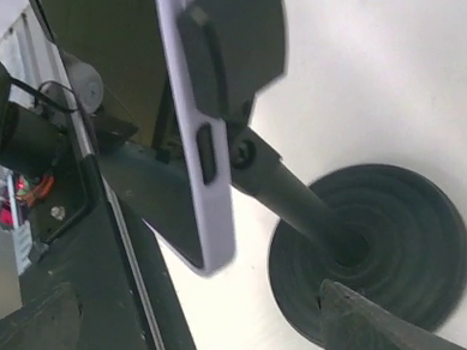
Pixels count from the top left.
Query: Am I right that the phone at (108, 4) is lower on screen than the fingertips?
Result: No.
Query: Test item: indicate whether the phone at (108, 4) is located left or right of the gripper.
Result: Left.
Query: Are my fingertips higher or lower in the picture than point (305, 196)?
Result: Lower.
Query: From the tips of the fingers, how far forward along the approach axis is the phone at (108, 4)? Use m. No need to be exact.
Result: 0.04 m.
